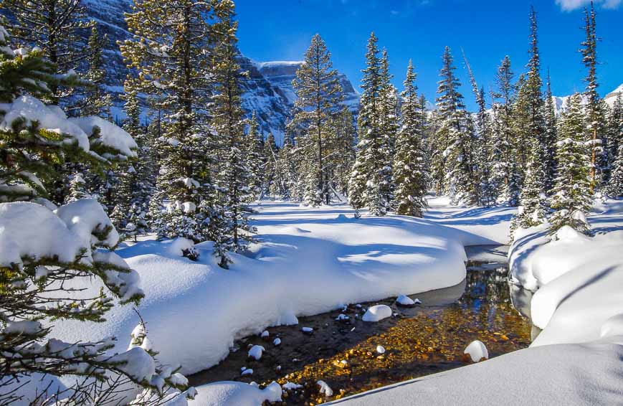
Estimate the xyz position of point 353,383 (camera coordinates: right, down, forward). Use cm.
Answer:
(97, 422, 722)

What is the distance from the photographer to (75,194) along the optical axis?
1509 cm

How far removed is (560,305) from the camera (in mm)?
8547

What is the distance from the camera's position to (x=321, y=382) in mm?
7195

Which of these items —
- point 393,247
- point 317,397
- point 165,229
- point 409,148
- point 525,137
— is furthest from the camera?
point 525,137

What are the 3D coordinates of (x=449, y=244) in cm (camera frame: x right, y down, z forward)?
(775, 236, 1738)

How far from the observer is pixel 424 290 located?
13656 millimetres

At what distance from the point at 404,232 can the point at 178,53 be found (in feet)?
47.2

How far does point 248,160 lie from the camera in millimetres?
31656

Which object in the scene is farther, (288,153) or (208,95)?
(288,153)

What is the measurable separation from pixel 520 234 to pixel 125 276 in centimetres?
2308

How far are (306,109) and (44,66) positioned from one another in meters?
31.4

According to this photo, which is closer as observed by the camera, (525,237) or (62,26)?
(62,26)

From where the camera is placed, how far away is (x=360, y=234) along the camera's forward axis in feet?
56.4

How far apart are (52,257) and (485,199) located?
4355 centimetres

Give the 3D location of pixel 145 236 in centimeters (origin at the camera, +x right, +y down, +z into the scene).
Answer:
(-1206, 242, 2238)

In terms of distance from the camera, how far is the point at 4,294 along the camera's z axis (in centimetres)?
205

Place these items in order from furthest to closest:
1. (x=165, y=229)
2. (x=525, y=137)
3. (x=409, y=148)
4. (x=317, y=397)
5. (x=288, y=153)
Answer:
(x=288, y=153) > (x=525, y=137) > (x=409, y=148) > (x=165, y=229) > (x=317, y=397)

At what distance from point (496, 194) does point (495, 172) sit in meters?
3.67

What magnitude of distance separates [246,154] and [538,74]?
3506cm

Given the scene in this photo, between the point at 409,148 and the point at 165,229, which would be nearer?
the point at 165,229

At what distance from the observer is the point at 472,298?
12711 millimetres

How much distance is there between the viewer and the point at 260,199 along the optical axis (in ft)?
204
